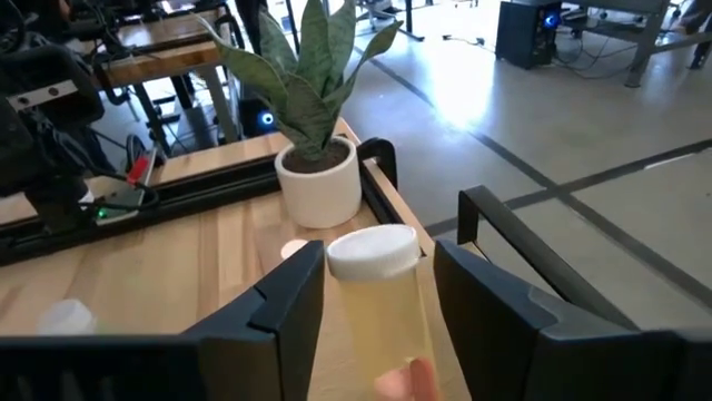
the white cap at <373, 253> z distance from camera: 0.10m
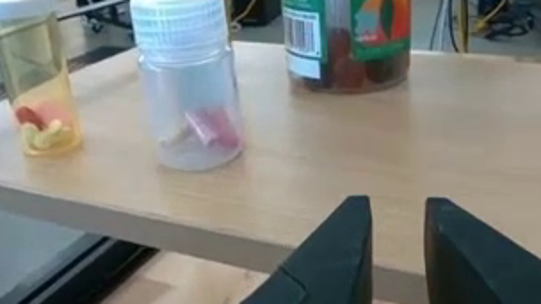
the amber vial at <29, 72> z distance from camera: 0.23m
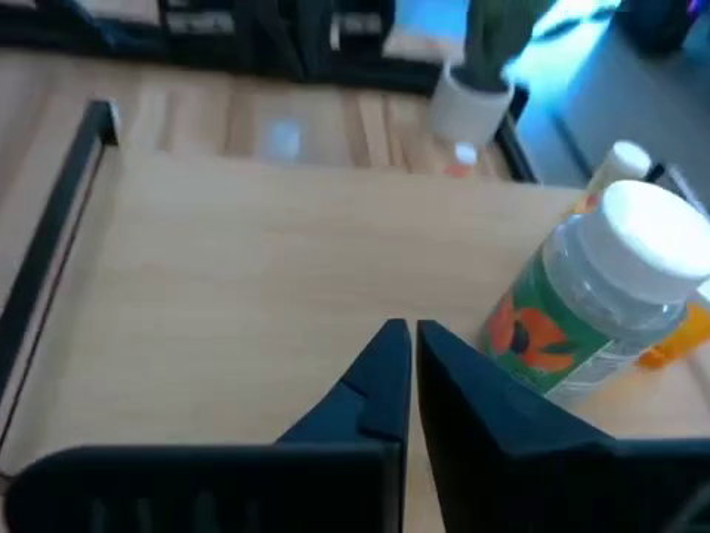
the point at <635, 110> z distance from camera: 2.60m
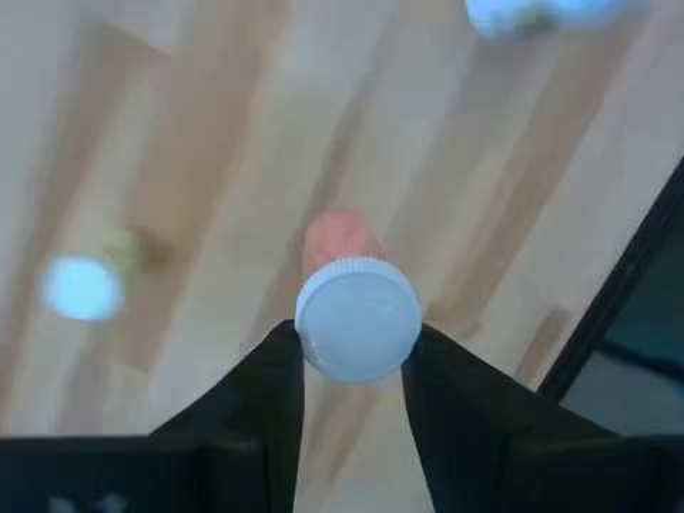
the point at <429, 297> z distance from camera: 0.27m
